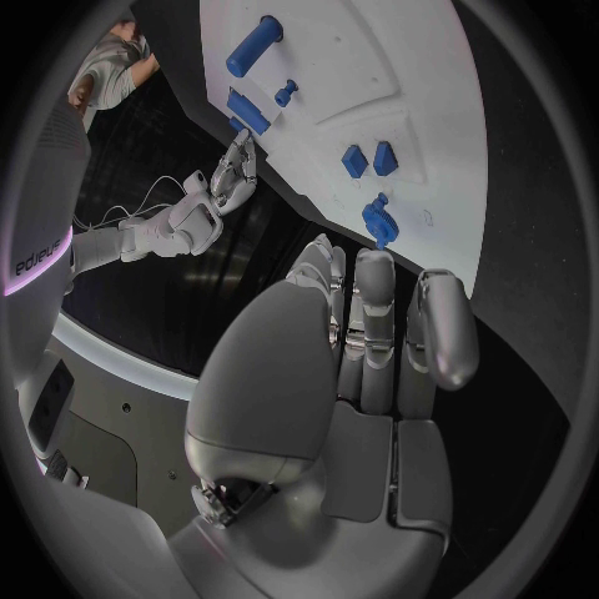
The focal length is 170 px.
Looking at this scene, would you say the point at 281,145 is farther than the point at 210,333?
No

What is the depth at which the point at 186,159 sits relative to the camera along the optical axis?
1.984ft

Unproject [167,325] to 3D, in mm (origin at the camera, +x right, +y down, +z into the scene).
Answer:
(-939, 137, 944)

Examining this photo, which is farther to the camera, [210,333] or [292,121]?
[210,333]

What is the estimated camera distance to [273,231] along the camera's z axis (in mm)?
923

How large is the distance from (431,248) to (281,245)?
87.8 cm

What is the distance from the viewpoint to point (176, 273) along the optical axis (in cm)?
83.1

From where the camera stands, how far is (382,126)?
0.091 metres

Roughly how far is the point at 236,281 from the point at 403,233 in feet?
3.157

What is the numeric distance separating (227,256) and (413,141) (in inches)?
38.27

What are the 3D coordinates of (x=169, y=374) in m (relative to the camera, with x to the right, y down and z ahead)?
(-1.047, 0.470, 1.021)

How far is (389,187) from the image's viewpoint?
155 millimetres

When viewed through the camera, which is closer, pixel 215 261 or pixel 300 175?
pixel 300 175

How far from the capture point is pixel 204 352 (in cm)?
115.4

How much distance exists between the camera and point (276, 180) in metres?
0.467

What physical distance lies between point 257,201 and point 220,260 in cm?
34.7

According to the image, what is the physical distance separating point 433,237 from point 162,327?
1398 millimetres

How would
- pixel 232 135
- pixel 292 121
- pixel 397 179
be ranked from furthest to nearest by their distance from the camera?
pixel 232 135, pixel 292 121, pixel 397 179

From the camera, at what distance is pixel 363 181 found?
18.3cm

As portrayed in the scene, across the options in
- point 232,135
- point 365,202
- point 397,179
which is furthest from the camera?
point 232,135

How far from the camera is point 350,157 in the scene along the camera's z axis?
5.17 inches

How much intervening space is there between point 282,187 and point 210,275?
0.669 m

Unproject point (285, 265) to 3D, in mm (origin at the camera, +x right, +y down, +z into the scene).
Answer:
(-95, -163, 936)
